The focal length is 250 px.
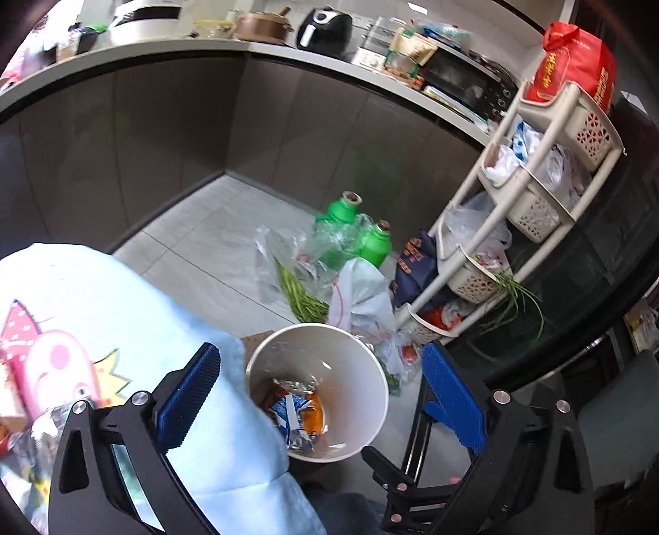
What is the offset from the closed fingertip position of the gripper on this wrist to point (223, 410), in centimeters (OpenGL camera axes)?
(-8.0, -7.2, -4.1)

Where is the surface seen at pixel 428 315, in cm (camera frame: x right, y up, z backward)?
(37.9, -14.1, -85.2)

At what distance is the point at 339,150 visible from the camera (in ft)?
3.412

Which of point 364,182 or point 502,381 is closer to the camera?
point 502,381

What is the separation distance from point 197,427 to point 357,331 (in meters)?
0.810

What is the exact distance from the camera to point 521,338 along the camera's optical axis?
523mm

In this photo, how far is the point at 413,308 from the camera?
801 mm

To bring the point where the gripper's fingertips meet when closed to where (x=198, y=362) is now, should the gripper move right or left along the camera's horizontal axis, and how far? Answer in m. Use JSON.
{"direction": "left", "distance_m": 0.051}

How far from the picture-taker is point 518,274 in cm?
58.4

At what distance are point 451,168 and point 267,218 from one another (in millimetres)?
892

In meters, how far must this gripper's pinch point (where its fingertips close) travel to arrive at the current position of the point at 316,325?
0.235

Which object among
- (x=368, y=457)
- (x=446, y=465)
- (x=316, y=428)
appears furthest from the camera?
(x=446, y=465)

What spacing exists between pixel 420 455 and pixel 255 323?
0.750m

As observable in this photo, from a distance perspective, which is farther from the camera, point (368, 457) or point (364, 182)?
point (364, 182)

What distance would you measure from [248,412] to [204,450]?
0.171 ft

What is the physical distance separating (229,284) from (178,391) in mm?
896

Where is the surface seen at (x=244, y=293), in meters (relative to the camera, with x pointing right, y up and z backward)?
(-0.296, -0.063, -0.910)

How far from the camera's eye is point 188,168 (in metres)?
1.008

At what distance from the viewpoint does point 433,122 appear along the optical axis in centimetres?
80.9

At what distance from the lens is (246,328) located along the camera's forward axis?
0.829 metres

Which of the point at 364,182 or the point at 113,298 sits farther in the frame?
the point at 364,182

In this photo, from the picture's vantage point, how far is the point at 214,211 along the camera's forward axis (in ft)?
3.709

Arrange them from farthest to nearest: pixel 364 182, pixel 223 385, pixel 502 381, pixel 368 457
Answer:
pixel 364 182 > pixel 502 381 > pixel 223 385 > pixel 368 457

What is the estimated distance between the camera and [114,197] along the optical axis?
26.10 inches

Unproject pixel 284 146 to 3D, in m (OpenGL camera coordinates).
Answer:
(-0.192, 0.637, -1.116)

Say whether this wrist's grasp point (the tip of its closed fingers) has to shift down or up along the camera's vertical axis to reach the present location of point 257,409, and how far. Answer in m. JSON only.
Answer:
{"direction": "down", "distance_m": 0.084}

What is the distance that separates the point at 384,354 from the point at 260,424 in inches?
29.71
